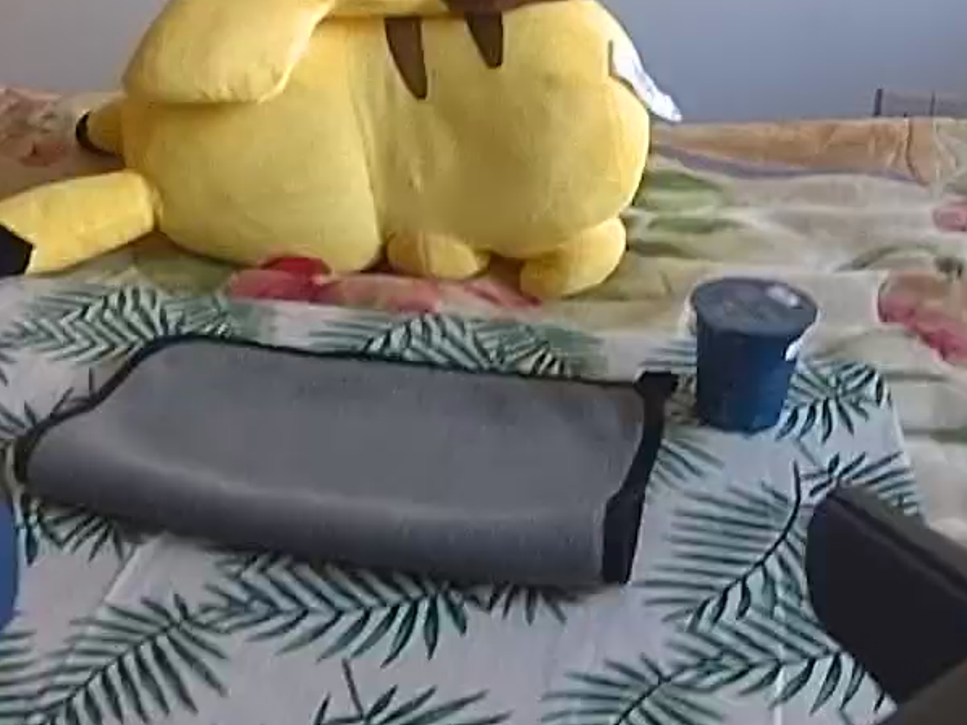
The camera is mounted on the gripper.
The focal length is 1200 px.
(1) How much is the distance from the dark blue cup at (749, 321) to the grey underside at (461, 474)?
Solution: around 6.7 inches
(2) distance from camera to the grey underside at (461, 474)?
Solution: around 22.1 inches
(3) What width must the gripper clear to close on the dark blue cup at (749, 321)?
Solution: around 2.1 inches
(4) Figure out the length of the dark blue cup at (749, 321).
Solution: around 3.2 inches
